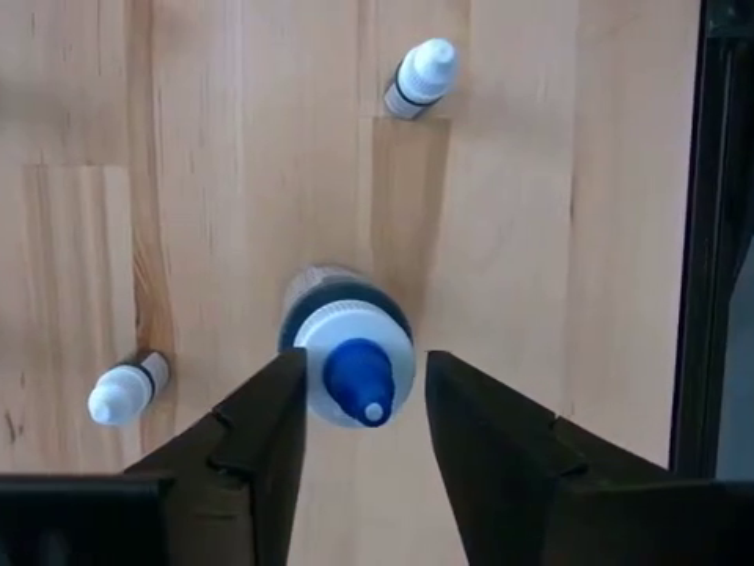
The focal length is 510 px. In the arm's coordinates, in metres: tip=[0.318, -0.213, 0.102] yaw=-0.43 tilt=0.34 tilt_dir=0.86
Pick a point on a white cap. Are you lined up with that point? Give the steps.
White cap: pixel (313, 340)
Where the gripper would land: (375, 376)
Offset right in the image ≈ -0.013 m
Offset up in the image ≈ 0.007 m
Image right, in the arm's axes = (cos(yaw), sin(yaw)) = (cos(-0.43), sin(-0.43)) = (0.909, -0.417)
Image up, in the arm's axes = (-sin(yaw), cos(yaw)) = (0.417, 0.909)
Move = offset right * image right + offset up * image up = -0.013 * (0.909, -0.417) + 0.007 * (0.417, 0.909) = (-0.009, 0.012) m
New position = tip + move = (0.318, -0.213) + (-0.009, 0.012) = (0.309, -0.201) m
Distance to move = sqrt((-0.009)^2 + 0.012^2) = 0.015 m
Lined up (within 0.02 m)? 0.015 < 0.02, so yes
